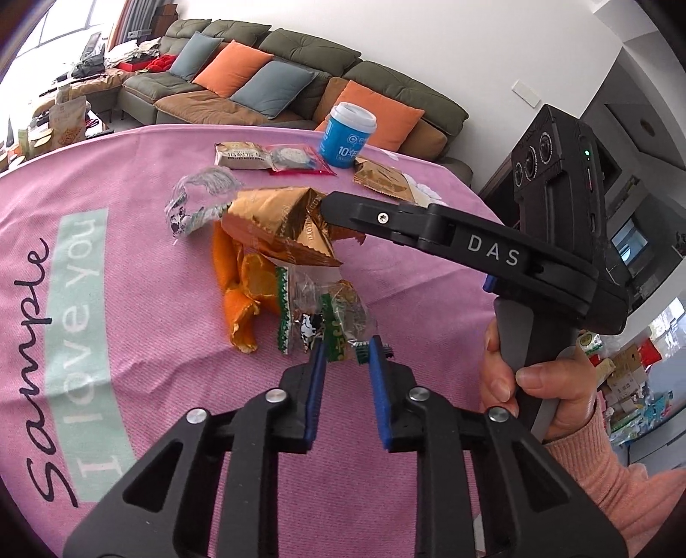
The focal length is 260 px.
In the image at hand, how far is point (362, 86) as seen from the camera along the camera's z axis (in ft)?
3.54

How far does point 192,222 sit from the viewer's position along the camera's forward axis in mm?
140

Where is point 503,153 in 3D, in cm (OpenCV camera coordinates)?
(97.2, -76.5, 127.7)

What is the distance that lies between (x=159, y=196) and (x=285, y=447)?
0.607ft

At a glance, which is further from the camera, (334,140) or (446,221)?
(334,140)

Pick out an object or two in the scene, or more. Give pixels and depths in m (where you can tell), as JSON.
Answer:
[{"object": "clear plastic wrapper", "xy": [197, 198]}, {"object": "crumpled gold foil wrapper", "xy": [279, 223], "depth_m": 0.121}, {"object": "pink tablecloth", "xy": [129, 172]}]

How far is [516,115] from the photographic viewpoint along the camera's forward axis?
1.11 m

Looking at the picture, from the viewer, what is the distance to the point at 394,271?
8.48 inches

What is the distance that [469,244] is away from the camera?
0.274 ft

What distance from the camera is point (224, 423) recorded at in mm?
69

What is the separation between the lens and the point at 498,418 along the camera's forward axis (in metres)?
0.06

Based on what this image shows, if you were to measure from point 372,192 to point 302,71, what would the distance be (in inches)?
51.50

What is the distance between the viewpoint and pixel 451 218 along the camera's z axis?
8.5 cm

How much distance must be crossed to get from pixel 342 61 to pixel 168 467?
5.570 ft

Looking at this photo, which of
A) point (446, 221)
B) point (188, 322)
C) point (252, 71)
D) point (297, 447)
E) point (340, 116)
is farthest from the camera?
point (252, 71)

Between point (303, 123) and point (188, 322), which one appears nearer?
point (188, 322)

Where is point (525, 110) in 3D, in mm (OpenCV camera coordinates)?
(1077, -1001, 1063)

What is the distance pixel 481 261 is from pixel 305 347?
0.313ft
